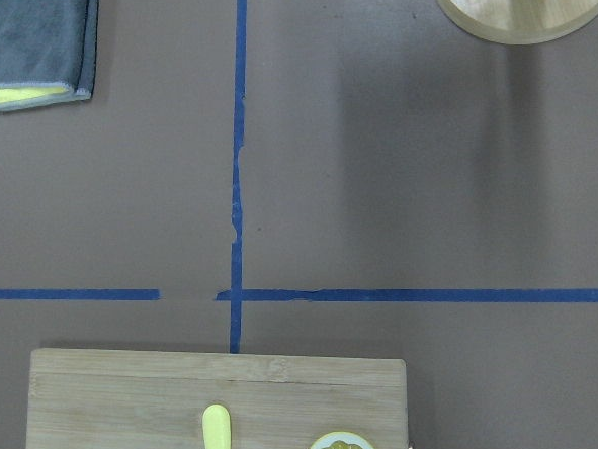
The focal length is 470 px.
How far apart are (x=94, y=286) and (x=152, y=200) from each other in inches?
3.81

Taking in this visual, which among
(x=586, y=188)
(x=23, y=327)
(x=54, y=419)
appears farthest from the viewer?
(x=23, y=327)

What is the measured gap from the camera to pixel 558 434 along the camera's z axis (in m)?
0.341

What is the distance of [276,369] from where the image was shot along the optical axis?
1.221 ft

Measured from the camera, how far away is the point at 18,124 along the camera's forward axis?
0.472 meters

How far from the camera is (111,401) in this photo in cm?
39.9

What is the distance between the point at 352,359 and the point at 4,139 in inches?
16.01

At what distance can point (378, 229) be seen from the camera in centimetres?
38.5

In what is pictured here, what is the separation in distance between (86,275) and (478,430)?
361mm

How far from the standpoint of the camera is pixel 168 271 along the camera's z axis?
0.420m

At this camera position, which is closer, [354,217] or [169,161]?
[354,217]

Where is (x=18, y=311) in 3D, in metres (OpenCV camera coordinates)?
(-0.270, 0.084, 0.448)

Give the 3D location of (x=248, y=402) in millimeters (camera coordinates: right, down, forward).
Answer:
(-40, 143, 373)

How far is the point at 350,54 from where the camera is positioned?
40.7 cm

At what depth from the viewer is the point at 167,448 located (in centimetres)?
38.3

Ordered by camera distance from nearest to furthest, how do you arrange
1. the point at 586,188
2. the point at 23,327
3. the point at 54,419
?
the point at 586,188, the point at 54,419, the point at 23,327

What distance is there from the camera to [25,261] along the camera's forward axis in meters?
0.453

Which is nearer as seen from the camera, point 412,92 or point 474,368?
point 474,368

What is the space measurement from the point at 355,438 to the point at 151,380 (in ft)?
0.576

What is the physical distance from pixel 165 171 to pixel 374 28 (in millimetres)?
225

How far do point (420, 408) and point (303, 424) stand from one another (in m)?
0.092

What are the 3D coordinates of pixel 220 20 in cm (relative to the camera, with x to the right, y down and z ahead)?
(-7.4, -19.0, 43.8)

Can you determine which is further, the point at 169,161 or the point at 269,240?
the point at 169,161
